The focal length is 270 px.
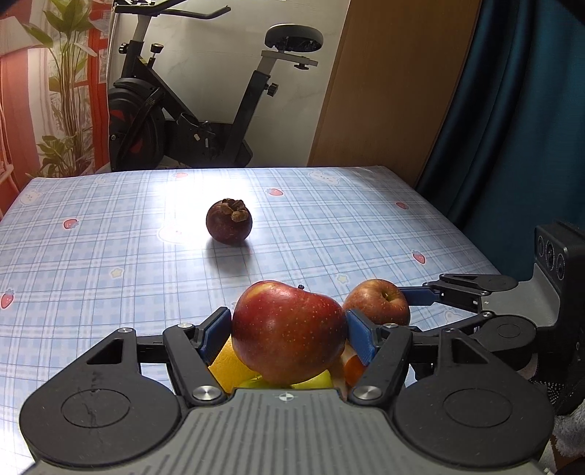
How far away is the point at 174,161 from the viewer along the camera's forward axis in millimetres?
1220

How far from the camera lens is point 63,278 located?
257 millimetres

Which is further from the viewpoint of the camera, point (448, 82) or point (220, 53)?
point (220, 53)

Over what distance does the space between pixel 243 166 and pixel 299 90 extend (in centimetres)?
46.6

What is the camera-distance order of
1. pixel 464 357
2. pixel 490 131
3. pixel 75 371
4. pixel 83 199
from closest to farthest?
pixel 75 371 → pixel 464 357 → pixel 83 199 → pixel 490 131

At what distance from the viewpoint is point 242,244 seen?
0.366m

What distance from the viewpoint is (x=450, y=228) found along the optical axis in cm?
51.8

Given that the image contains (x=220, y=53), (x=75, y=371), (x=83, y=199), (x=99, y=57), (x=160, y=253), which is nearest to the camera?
(x=75, y=371)

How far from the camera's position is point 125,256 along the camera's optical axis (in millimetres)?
307

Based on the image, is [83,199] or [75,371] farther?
[83,199]

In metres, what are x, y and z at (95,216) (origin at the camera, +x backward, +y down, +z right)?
(-0.347, -0.048, -0.294)

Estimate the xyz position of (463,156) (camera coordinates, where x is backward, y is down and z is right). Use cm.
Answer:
(-57.6, -23.6, 45.9)

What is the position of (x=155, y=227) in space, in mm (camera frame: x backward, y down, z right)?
(-358, -29, -187)

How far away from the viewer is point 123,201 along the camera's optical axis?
38.7 centimetres

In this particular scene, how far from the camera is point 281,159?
4.593 feet

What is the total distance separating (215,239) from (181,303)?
0.323ft

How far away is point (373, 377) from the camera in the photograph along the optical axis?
0.066 metres

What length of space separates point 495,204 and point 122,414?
2.222 ft

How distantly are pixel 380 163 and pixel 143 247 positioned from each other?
61.9 centimetres

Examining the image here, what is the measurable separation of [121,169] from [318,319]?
4.384 ft

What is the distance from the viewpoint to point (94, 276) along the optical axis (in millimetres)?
273

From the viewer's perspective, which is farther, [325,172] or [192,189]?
[325,172]

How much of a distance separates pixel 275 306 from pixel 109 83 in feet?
4.602
